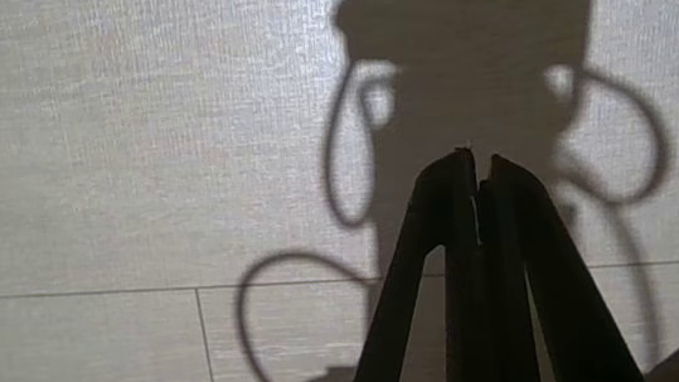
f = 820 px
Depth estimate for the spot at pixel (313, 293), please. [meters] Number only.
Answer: 0.494
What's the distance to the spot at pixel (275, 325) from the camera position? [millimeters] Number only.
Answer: 503
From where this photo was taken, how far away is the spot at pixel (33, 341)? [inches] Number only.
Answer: 20.7
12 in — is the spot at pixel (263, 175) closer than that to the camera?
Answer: nope
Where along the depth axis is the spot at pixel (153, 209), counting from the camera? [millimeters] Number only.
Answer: 486
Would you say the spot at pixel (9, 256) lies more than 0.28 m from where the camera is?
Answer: yep
